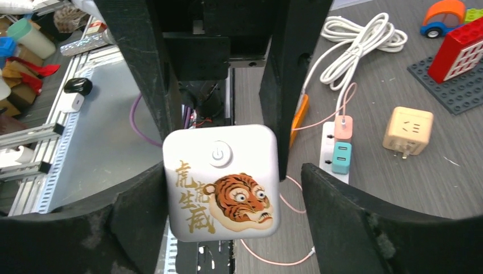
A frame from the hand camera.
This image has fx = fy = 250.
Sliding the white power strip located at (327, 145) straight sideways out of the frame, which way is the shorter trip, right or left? right
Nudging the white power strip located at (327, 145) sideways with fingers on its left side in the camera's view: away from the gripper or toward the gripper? away from the gripper
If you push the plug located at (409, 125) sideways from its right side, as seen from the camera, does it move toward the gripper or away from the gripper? toward the gripper
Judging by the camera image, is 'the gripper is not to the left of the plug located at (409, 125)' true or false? false
